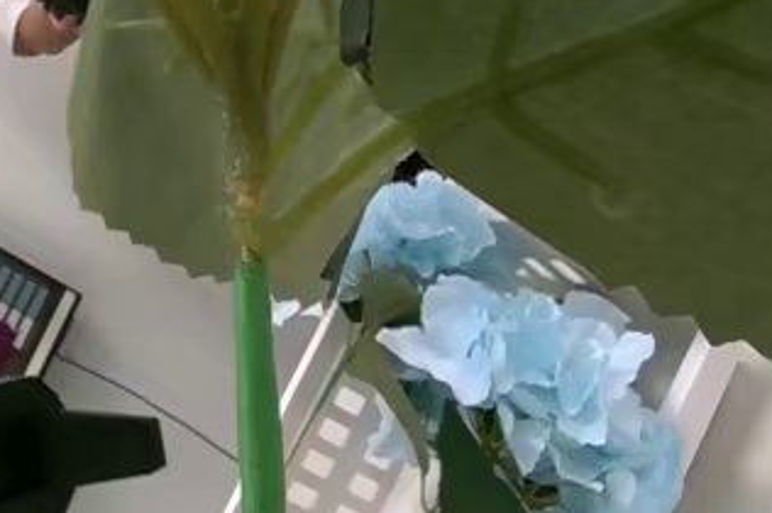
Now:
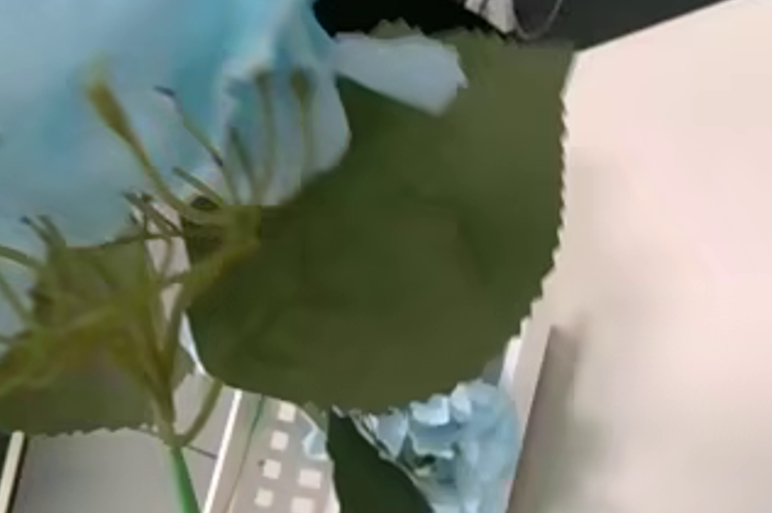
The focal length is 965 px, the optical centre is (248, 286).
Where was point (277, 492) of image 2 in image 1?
[322, 494]
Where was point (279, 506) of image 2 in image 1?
[321, 512]
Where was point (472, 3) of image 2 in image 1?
hidden
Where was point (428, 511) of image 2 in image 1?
out of view
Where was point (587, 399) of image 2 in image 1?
out of view
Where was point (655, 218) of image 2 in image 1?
out of view
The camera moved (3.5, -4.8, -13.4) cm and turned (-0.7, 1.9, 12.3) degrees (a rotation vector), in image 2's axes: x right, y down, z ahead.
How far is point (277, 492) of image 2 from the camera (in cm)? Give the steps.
Same point in image 1: (322, 494)
Lens distortion: small
Without the rotation = (322, 494) rotated by (0.7, -1.9, -12.3) degrees = (331, 464)
Parallax in x = 331 - 277 = 54 px
Pixels from centre = 331 - 248 = 83 px
Depth = (focal length × move right - pixels from centre × move ahead) / parallax = (965 × 3.5 - 83 × (-13.4)) / 54 = (3377.5 - (-1112.2)) / 54 = 4489.7 / 54 = 83.1 cm
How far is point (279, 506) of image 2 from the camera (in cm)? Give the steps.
Same point in image 1: (321, 512)
Lens distortion: small
Without the rotation = (321, 512) rotated by (0.7, -1.9, -12.3) degrees = (334, 482)
Parallax in x = 334 - 279 = 55 px
Pixels from centre = 334 - 248 = 86 px
Depth = (focal length × move right - pixels from centre × move ahead) / parallax = (965 × 3.5 - 86 × (-13.4)) / 55 = (3377.5 - (-1152.4)) / 55 = 4529.9 / 55 = 82.4 cm
